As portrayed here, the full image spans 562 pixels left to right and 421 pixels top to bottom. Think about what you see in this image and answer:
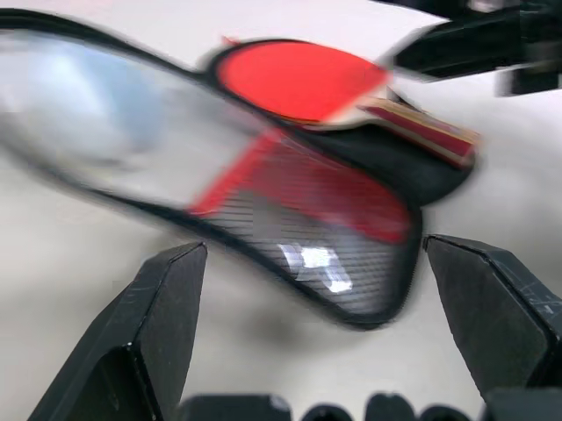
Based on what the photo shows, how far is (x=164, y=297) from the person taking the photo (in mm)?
71

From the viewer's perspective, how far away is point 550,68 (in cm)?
18.1

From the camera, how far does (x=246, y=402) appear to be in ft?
0.175

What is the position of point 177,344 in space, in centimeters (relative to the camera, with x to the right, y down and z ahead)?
(-2.3, 2.9, 7.5)

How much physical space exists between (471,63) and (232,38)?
29.0cm

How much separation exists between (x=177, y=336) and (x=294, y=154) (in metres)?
0.179

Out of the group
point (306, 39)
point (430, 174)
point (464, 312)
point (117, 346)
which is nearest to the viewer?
point (117, 346)

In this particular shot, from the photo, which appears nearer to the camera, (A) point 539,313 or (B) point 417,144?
(A) point 539,313

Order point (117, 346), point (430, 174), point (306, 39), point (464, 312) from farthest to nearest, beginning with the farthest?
1. point (306, 39)
2. point (430, 174)
3. point (464, 312)
4. point (117, 346)

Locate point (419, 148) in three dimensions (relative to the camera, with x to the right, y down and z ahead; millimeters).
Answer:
(110, -51, 275)

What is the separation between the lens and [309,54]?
1.203ft

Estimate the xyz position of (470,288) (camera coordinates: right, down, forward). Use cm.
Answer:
(4.5, 1.8, 8.2)

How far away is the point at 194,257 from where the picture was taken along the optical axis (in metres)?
0.094

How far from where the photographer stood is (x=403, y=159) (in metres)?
0.265

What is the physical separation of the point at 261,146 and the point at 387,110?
114 millimetres

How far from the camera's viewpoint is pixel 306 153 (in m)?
0.241

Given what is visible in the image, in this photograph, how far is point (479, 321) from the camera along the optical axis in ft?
0.253

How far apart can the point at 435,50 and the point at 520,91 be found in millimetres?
58

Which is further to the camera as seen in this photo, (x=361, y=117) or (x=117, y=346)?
(x=361, y=117)

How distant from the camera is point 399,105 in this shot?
285 mm

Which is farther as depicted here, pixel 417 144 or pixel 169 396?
pixel 417 144

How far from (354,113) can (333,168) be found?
0.084 m

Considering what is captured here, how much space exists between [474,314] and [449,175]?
208mm
